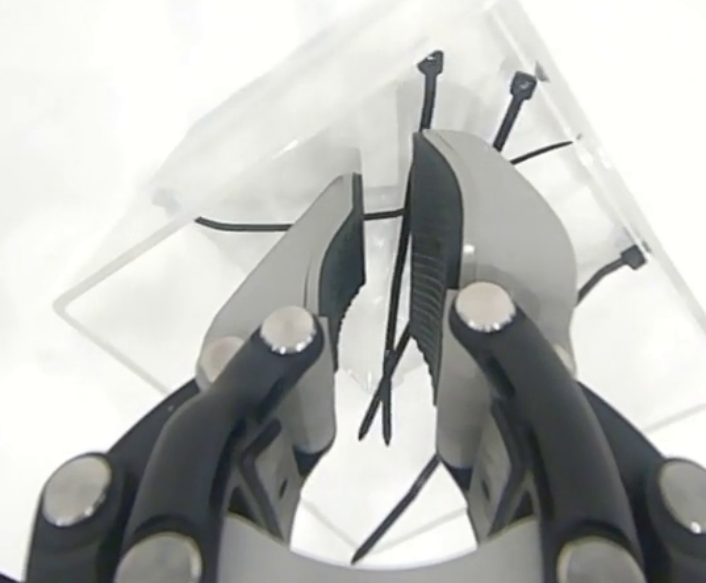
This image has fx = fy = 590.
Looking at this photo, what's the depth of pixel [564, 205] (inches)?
5.5
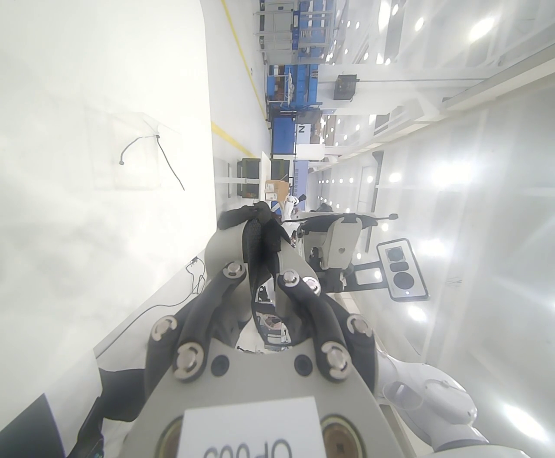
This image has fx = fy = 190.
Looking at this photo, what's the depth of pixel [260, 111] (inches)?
183.7
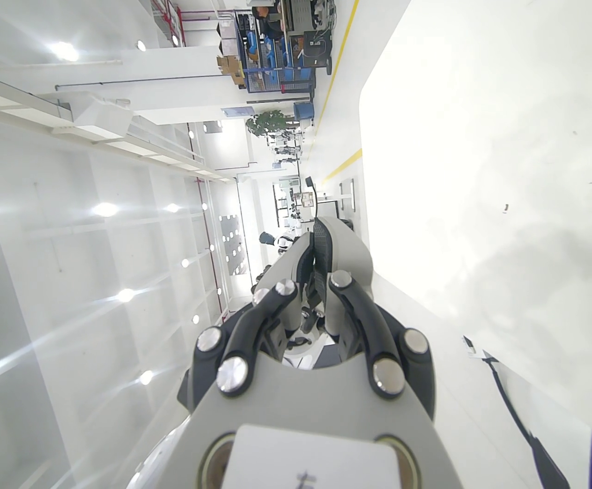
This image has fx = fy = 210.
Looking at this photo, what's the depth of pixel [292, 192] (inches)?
282.4
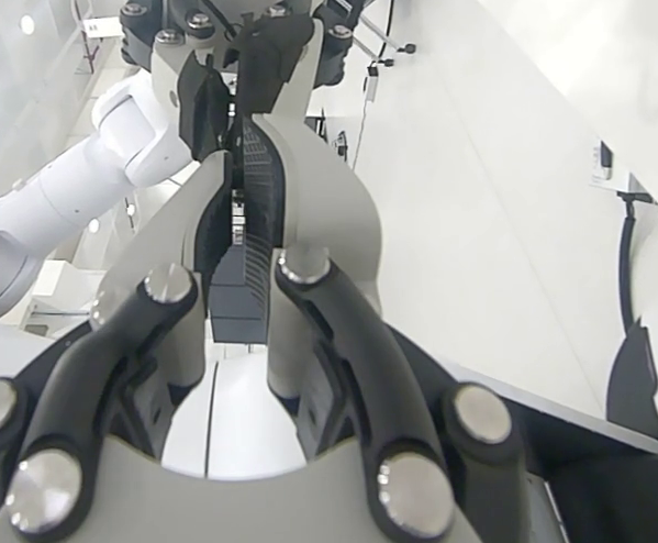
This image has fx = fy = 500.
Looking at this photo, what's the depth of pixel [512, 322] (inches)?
77.4
